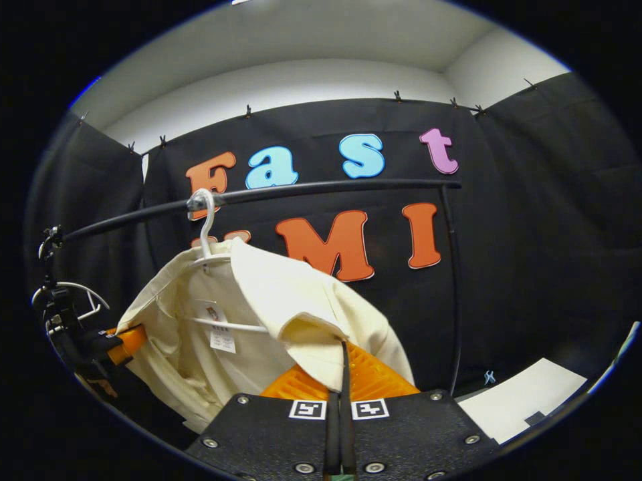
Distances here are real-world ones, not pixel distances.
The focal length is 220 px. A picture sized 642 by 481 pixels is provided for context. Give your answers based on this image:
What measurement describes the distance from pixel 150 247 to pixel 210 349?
99.9 centimetres

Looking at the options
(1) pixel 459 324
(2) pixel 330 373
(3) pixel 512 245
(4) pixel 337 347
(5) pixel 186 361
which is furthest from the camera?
(3) pixel 512 245

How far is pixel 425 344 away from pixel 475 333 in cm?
32.5

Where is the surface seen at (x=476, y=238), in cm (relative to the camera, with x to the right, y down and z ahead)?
(75.2, -1.9, 84.3)

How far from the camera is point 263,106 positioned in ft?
3.10

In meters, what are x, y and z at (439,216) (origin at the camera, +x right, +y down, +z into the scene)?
(0.531, -0.126, 0.860)

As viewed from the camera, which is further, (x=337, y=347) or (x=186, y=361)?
(x=186, y=361)

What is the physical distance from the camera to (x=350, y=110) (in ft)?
2.96

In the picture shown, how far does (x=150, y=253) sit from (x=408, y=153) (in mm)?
1428

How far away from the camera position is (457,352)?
36.9cm

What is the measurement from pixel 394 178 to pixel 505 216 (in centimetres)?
68.2

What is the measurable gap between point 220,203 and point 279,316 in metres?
0.21

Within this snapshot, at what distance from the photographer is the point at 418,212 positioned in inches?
33.86

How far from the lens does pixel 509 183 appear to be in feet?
2.55

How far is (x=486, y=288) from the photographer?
0.84 m

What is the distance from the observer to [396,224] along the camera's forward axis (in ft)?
2.86

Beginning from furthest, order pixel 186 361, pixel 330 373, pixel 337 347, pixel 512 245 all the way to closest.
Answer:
pixel 512 245 > pixel 186 361 > pixel 337 347 > pixel 330 373

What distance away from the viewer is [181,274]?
10.10 inches

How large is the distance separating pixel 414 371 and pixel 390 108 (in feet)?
5.28

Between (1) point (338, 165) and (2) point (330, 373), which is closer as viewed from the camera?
(2) point (330, 373)

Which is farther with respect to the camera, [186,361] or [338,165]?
[338,165]

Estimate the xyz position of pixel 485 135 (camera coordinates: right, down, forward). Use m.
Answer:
(0.944, -0.716, 0.821)

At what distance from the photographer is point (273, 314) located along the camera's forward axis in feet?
0.42
